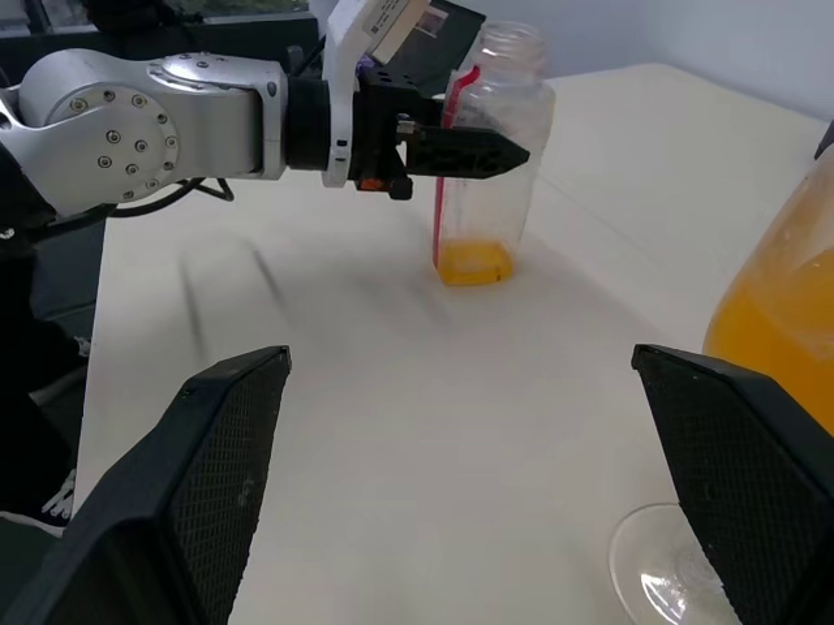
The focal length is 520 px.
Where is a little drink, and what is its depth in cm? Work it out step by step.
Position in the image: (471, 262)
Opposite edges: (438, 263), (512, 263)
Span in the image = 512 − 438 = 74 px
Actual span ≈ 5.2 cm
Depth = focal length × actual span / span in the image = 520 × 5.2 / 74 = 36.5 cm
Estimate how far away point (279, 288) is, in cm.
35.4
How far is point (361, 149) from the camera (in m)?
0.284
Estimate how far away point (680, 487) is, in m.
0.087
